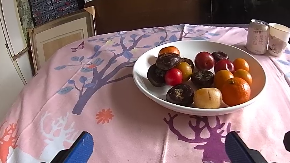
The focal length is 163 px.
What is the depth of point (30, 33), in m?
1.017
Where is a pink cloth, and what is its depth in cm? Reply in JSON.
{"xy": [135, 125], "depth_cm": 23.5}
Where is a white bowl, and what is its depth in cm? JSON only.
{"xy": [258, 65], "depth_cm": 28.2}
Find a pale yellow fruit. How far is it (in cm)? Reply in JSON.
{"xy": [208, 97], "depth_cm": 20.4}
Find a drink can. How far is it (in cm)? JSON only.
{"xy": [257, 36], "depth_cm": 36.1}
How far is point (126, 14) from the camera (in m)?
1.087
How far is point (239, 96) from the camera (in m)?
0.202
